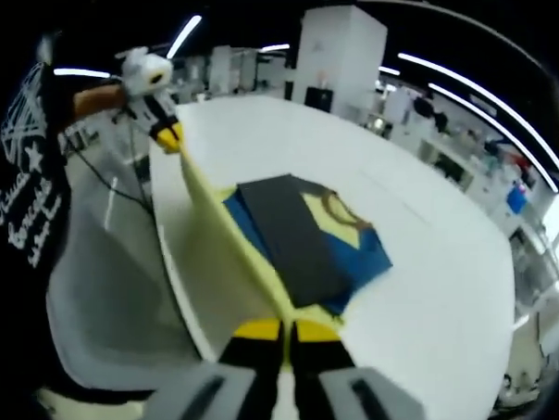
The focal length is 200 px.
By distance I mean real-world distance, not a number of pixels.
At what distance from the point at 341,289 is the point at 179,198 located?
37.1cm

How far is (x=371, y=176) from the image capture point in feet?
1.88

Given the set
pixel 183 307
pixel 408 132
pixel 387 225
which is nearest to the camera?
pixel 183 307

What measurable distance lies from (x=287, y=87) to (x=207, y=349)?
152.21 inches

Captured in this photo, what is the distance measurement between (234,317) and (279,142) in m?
0.61

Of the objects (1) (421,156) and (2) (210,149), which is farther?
(1) (421,156)

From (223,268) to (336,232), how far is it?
213 mm

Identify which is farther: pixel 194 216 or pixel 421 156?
pixel 421 156

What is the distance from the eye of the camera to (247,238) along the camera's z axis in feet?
1.06

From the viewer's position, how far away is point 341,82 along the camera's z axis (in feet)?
7.41

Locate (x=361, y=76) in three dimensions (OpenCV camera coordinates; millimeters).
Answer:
(1256, -2144, 2332)

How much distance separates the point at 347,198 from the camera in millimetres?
451

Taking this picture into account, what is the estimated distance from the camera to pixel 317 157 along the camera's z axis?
623 millimetres

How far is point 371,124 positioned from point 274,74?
3.79 m

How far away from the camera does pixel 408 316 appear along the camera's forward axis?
0.741ft

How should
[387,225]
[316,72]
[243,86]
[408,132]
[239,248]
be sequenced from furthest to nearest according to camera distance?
1. [243,86]
2. [316,72]
3. [408,132]
4. [387,225]
5. [239,248]

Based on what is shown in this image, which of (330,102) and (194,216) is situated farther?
(330,102)

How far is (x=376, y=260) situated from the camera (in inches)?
11.65

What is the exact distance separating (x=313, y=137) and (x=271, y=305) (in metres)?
0.78

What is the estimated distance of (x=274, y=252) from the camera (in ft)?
0.99

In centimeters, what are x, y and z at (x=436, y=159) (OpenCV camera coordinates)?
(254.8, -91.2, 233.7)

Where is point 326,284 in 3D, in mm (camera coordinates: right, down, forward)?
(69, 109, 265)

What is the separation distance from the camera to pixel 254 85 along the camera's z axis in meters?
5.26
